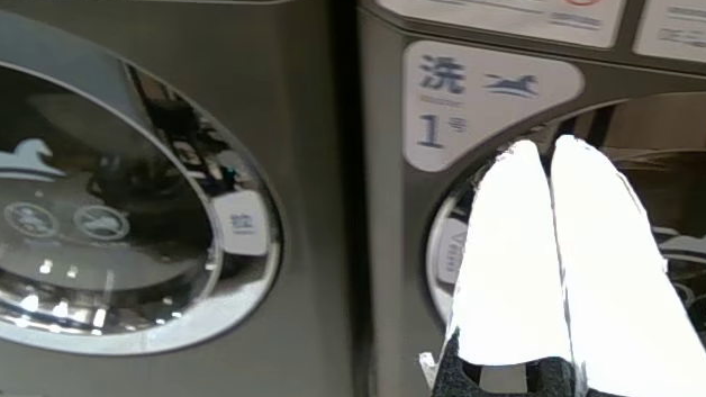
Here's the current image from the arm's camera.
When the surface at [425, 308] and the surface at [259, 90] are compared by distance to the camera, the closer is the surface at [259, 90].
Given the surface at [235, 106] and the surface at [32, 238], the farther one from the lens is the surface at [32, 238].
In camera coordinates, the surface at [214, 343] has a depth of 100.8cm.
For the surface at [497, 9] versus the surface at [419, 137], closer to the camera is the surface at [497, 9].
